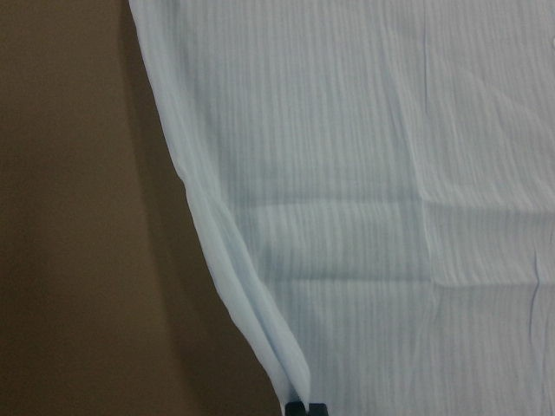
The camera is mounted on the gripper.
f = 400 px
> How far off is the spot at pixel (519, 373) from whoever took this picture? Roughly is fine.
From where the picture was taken, the spot at pixel (519, 373) is about 200 mm away.
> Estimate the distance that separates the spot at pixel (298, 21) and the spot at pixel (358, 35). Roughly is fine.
The segment joining the spot at pixel (298, 21) and the spot at pixel (358, 35) has a length of 36 mm.
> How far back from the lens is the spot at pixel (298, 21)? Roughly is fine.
The spot at pixel (298, 21) lies at roughly 232 mm from the camera.
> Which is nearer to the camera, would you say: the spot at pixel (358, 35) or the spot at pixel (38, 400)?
In this photo, of the spot at pixel (358, 35) and the spot at pixel (38, 400), the one closer to the camera is the spot at pixel (38, 400).
